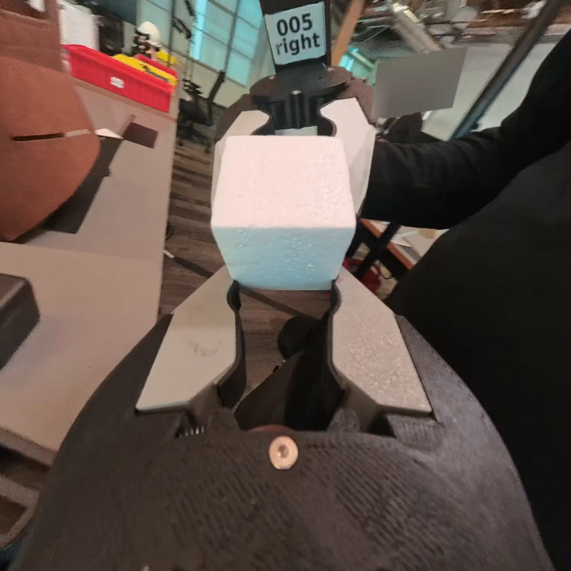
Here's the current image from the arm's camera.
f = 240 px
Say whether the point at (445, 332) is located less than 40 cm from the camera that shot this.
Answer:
Yes
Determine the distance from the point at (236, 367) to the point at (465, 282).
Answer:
21.9 cm
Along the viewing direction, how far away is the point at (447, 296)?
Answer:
21.6 cm
